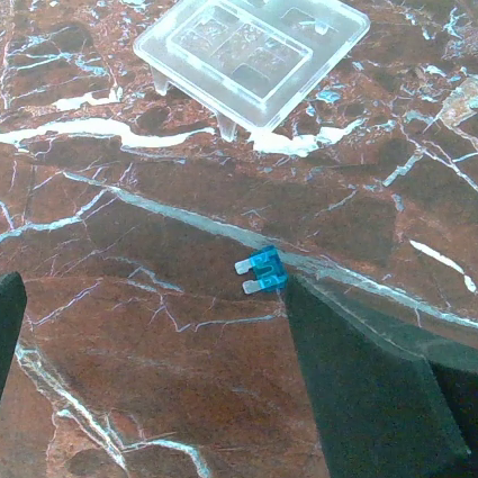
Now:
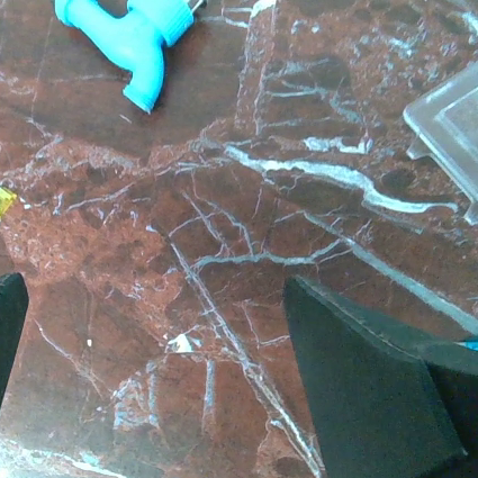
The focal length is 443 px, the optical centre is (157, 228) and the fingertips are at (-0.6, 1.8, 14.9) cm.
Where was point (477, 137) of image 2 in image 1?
[209, 58]
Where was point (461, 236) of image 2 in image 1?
[223, 156]
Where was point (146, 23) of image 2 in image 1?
out of view
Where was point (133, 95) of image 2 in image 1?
out of view
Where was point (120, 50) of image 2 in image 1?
out of view
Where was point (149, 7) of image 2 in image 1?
out of view
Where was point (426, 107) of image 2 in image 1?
[154, 38]
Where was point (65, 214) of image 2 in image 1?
out of view
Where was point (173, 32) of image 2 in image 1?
out of view
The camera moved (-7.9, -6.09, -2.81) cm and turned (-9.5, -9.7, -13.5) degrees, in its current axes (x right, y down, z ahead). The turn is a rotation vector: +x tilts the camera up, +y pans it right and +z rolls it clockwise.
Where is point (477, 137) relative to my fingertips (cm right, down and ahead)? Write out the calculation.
Same point in image 1: (209, 58)
Lens distortion: small
With the camera's turn undone = (209, 58) rotated by (9.5, 9.7, 13.5) degrees = (348, -13)
Parallax in y = -13 - 137 = -150 px
Pixels from centre = -13 - 228 = -241 px
Depth = (focal length · move down - pixels from centre · move ahead) / parallax = (443 · (-6.09) - (-241) · (-2.81)) / (-150) = (-2697.87 - 677.21) / (-150) = -3375.08 / (-150) = 22.5 cm
Right of the camera ≈ 16.5 cm
Down from the camera ≈ -4.7 cm
From the fingertips = (right, down, depth) - fingertips = (16.5, -4.7, 22.5) - (-0.6, 1.8, 14.9) = (17.1, -6.5, 7.6) cm
Between the fingers? no
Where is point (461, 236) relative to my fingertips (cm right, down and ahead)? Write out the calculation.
Same point in image 1: (223, 156)
Lens distortion: small
With the camera's turn undone = (223, 156) rotated by (9.5, 9.7, 13.5) degrees = (332, 102)
Parallax in y = 102 - 236 = -134 px
Pixels from centre = 102 - 228 = -126 px
Depth = (focal length · move down - pixels from centre · move ahead) / parallax = (443 · (-6.09) - (-126) · (-2.81)) / (-134) = (-2697.87 - 354.06) / (-134) = -3051.93 / (-134) = 22.8 cm
Right of the camera ≈ 15.9 cm
Down from the camera ≈ 0.4 cm
From the fingertips = (right, down, depth) - fingertips = (15.9, 0.4, 22.8) - (-0.6, 1.8, 14.9) = (16.5, -1.4, 7.9) cm
Between the fingers? no
